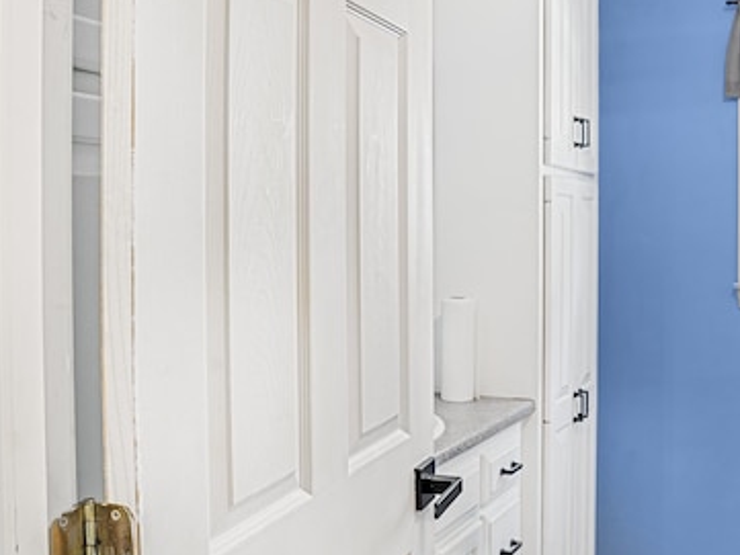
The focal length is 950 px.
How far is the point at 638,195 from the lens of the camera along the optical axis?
3.16 meters

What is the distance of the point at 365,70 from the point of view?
1315 mm

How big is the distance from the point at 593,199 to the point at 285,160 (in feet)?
7.26

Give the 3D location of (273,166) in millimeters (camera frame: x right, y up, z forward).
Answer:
(-107, 125, 1078)

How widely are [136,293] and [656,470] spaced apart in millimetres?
2687

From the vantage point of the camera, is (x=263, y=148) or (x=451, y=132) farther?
(x=451, y=132)

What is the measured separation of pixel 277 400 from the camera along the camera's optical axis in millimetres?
1095

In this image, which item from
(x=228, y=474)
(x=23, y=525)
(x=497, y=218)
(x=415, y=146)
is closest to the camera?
(x=23, y=525)

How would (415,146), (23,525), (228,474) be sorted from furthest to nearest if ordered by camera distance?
(415,146) > (228,474) > (23,525)

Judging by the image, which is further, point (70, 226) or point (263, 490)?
point (263, 490)

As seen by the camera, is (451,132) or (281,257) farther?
(451,132)

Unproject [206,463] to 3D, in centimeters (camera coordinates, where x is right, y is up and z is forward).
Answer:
(-16, -18, 96)

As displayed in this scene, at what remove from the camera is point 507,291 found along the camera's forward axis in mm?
2735

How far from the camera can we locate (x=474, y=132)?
2.75 m

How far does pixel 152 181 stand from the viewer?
0.86 meters

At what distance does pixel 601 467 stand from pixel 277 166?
2489mm

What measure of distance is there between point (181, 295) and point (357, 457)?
0.48 meters

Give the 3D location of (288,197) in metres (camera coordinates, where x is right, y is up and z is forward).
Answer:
(-0.09, 0.09, 1.11)

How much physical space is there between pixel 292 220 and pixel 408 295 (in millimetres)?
380

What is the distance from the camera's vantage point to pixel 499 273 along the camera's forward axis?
2.74 metres

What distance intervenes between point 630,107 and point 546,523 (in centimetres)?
142

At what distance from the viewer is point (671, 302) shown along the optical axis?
3.13 m

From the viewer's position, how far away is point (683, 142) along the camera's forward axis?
3.10 meters
